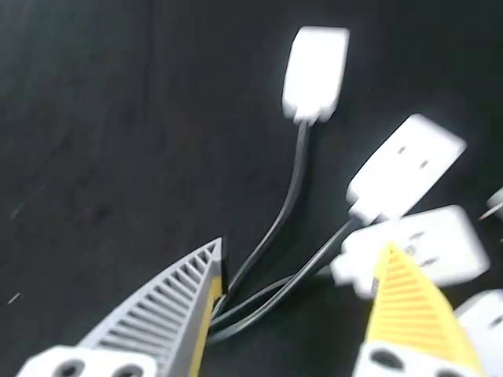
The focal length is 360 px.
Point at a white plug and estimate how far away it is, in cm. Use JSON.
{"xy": [401, 172], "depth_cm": 17.3}
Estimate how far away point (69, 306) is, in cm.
18.8
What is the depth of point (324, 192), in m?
0.193
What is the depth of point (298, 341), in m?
0.167
